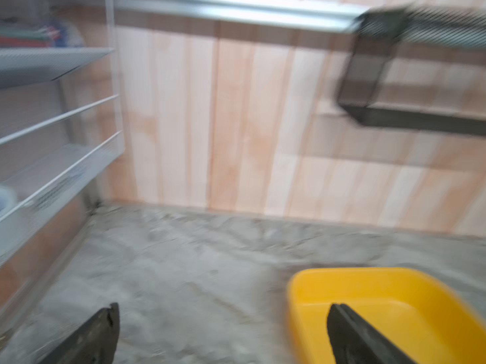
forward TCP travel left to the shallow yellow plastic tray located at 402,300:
174mm
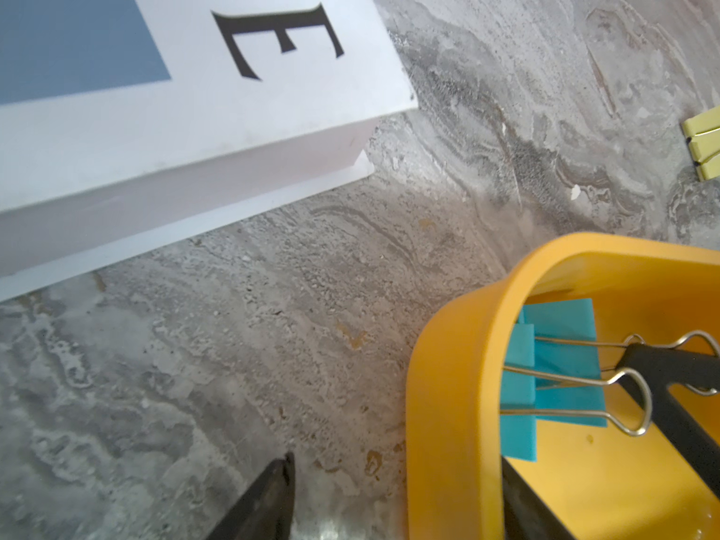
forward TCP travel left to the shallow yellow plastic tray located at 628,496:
41mm
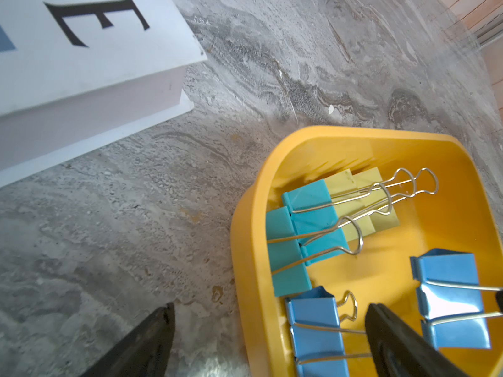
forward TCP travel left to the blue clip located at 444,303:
20mm
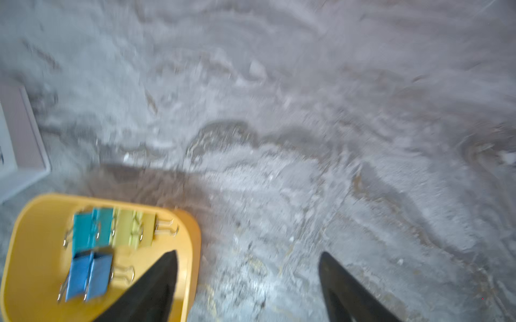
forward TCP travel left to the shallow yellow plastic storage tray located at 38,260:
110mm
